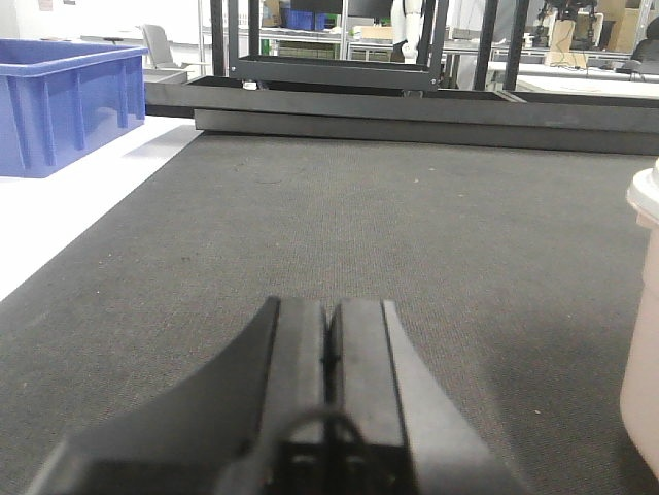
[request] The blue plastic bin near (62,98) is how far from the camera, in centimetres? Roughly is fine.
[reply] 76 centimetres or so.
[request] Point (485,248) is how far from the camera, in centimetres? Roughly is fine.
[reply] 52 centimetres or so.
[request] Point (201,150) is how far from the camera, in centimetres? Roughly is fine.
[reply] 89 centimetres or so.
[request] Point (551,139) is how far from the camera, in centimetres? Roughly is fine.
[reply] 93 centimetres or so.
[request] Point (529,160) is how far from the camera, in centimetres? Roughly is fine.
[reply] 86 centimetres or so.
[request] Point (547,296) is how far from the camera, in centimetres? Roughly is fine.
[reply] 43 centimetres or so.
